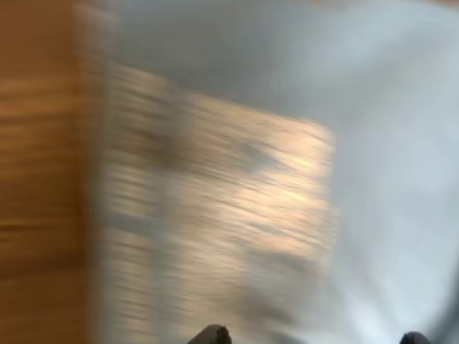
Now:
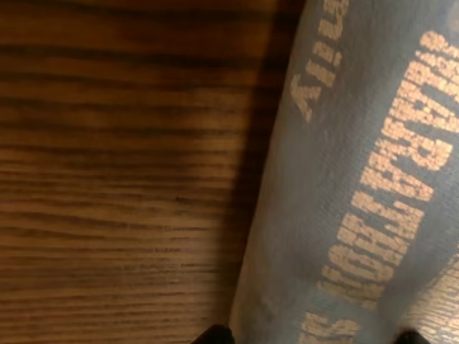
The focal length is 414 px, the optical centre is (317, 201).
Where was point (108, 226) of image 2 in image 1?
[23, 229]
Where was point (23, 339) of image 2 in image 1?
out of view
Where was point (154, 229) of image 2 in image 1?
[53, 226]
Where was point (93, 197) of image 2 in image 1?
[10, 210]
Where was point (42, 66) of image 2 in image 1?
out of view
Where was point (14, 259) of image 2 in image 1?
out of view
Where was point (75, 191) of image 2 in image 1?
out of view
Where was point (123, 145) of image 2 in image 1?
[24, 173]
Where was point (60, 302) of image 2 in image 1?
out of view
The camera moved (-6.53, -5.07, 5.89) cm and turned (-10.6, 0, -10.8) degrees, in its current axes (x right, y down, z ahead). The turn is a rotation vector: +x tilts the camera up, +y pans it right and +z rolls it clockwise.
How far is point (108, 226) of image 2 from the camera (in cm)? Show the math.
Match in image 1: (23, 229)
Lens distortion: small
Corrected for the turn = (23, 229) rotated by (10.6, 0, 10.8) degrees = (25, 96)
Shift in y = 96 - 226 = -130 px
Pixels from centre = 96 - 201 = -105 px
Depth = (focal length × move down - pixels from centre × move ahead) / shift = (414 × (-5.07) - (-105) × 5.89) / (-130) = (-2098.98 - (-618.45)) / (-130) = -1480.53 / (-130) = 11.4 cm
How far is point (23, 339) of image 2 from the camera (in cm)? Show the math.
Match in image 1: out of view, so can't triangulate
Estimated depth ≈ 12.7 cm
